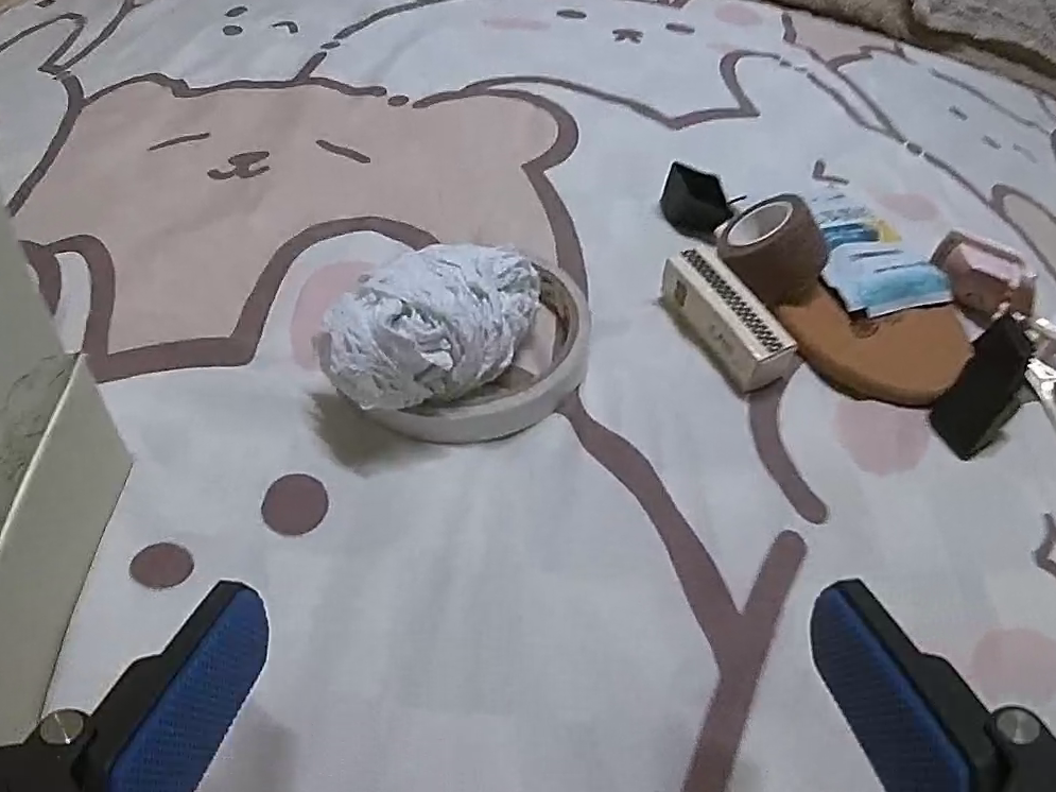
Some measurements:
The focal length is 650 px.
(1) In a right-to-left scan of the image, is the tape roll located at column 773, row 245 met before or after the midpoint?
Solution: Before
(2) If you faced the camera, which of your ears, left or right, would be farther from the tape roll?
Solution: Right
